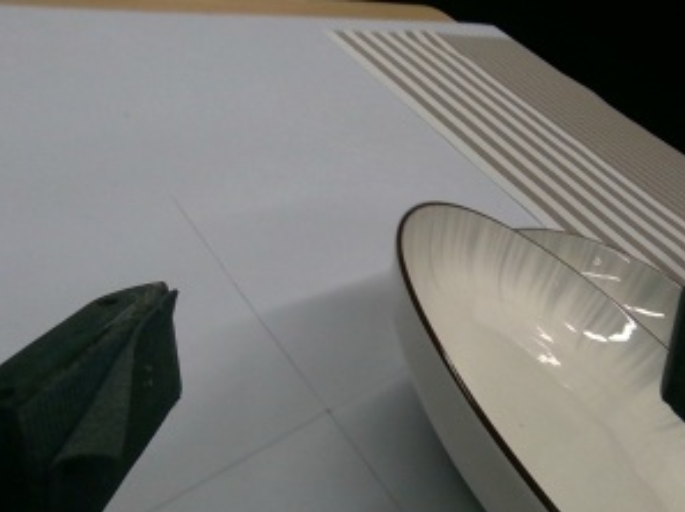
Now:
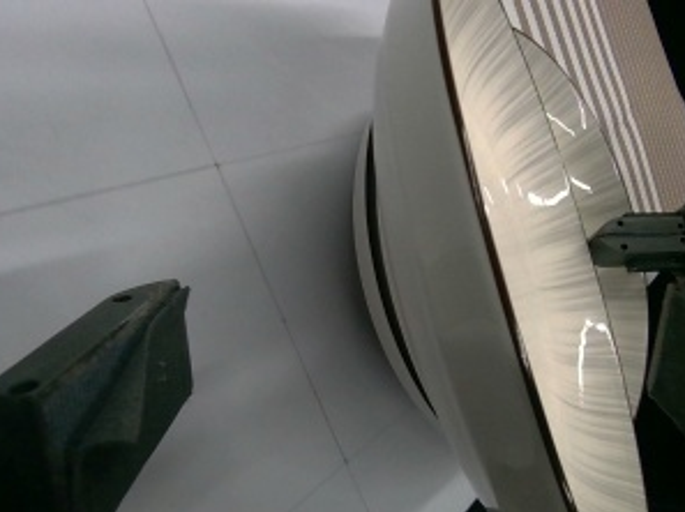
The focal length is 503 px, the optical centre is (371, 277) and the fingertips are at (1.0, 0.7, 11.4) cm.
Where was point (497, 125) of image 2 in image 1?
[545, 299]
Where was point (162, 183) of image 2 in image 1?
[291, 436]
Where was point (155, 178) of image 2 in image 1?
[286, 434]
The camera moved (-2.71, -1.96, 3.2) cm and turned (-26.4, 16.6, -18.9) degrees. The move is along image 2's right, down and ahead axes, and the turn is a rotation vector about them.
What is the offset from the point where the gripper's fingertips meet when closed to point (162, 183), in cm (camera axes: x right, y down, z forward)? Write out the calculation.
Match in image 1: (291, 436)
Lens distortion: small
Corrected for the turn = (291, 436) rotated by (26.4, -16.6, 18.9) degrees = (121, 142)
Disparity in x = 121 - 162 = -41 px
Pixels from centre = 121 - 371 = -250 px
Depth = (focal length × move right - pixels from centre × move ahead) / disparity = (503 × (-2.71) - (-250) × 3.2) / (-41) = (-1363.13 - (-800)) / (-41) = -563.13 / (-41) = 13.7 cm
Right of the camera = (x - centre x) × depth / focal length = (162 - 371) × 13.7 / 503 = -5.7 cm
Down from the camera = (y - centre y) × depth / focal length = (183 - 277) × 13.7 / 503 = -2.6 cm
Offset = (right, down, depth) - fingertips = (-5.7, -2.6, 13.7) - (1.0, 0.7, 11.4) = (-6.7, -3.3, 2.3) cm
Between the fingers? no
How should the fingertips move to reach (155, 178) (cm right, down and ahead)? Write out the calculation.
Match in image 1: (286, 434)
Lens distortion: small
Corrected for the turn = (286, 434) rotated by (26.4, -16.6, 18.9) degrees = (115, 138)
Disparity in x = 115 - 155 = -40 px
Pixels from centre = 115 - 371 = -256 px
Depth = (focal length × move right - pixels from centre × move ahead) / disparity = (503 × (-2.71) - (-256) × 3.2) / (-40) = (-1363.13 - (-819.2)) / (-40) = -543.93 / (-40) = 13.6 cm
Right of the camera = (x - centre x) × depth / focal length = (155 - 371) × 13.6 / 503 = -5.8 cm
Down from the camera = (y - centre y) × depth / focal length = (178 - 277) × 13.6 / 503 = -2.7 cm
Offset = (right, down, depth) - fingertips = (-5.8, -2.7, 13.6) - (1.0, 0.7, 11.4) = (-6.8, -3.4, 2.2) cm
Between the fingers? no
